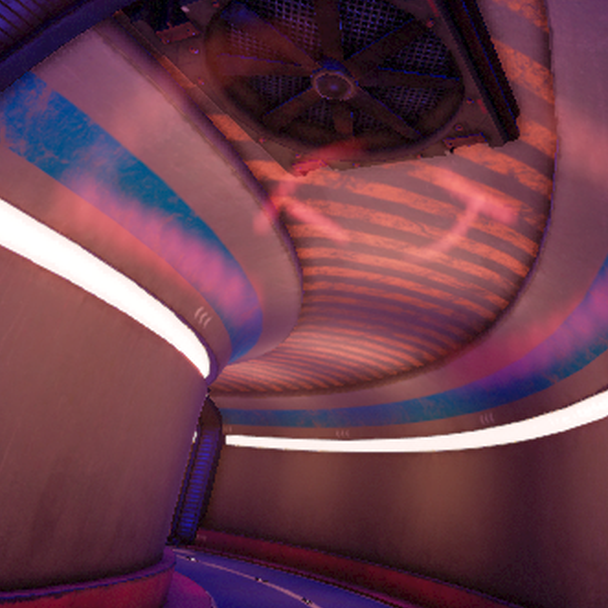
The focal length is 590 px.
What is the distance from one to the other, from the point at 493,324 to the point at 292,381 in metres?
23.3

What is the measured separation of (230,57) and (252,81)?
1.02 m

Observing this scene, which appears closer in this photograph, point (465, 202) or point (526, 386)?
point (465, 202)

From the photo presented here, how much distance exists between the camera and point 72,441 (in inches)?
618

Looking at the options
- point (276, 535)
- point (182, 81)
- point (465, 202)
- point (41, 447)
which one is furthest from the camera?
point (276, 535)

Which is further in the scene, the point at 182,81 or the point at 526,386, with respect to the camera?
the point at 526,386

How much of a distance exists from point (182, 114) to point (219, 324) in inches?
408

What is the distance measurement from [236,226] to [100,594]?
9.76 meters

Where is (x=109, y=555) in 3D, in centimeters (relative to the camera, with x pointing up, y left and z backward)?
(-658, 506, -1813)

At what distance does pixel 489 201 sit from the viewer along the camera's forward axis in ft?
51.4

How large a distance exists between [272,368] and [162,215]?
91.3 feet

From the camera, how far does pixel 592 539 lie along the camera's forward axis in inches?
775

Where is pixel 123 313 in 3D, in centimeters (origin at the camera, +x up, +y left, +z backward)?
(-9, 467, -1674)

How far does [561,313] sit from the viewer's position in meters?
18.8

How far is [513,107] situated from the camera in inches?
453

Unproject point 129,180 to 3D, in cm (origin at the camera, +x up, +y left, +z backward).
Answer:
(305, 410, -1454)

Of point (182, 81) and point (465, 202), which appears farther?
point (465, 202)

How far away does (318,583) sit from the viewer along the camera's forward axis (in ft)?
125

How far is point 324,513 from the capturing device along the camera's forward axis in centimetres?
4437

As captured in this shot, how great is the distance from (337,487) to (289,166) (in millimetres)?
34209

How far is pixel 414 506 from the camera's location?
120 ft

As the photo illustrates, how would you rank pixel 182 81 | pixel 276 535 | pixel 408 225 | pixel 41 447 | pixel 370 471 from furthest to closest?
1. pixel 276 535
2. pixel 370 471
3. pixel 408 225
4. pixel 41 447
5. pixel 182 81

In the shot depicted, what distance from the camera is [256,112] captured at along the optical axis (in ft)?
42.2
